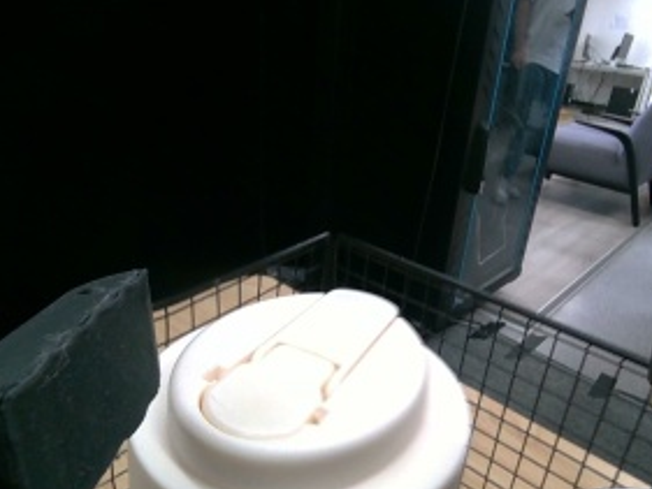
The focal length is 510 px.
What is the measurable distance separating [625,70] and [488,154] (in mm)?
3327

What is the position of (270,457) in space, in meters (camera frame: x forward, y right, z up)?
(0.101, -0.011, -0.043)

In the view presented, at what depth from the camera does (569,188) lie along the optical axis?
3352 millimetres

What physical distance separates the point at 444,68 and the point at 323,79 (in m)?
0.325

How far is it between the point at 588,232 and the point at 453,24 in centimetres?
183.6

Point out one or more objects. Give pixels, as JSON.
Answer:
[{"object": "white-lidded bottle", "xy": [298, 425]}]

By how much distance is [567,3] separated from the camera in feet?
4.772

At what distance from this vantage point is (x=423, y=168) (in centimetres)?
131.7

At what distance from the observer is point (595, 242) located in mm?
2431

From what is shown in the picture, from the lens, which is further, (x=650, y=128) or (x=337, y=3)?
(x=650, y=128)

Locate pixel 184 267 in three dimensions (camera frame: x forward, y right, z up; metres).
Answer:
(1.281, -0.349, -0.058)

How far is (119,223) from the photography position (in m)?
1.124

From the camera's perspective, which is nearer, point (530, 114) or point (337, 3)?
point (337, 3)

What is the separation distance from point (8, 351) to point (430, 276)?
7.67 inches

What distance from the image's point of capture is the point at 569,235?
98.60 inches

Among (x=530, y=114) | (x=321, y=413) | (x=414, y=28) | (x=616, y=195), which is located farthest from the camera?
(x=616, y=195)

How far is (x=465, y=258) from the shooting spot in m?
1.488

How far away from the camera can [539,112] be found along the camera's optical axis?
1.597 m
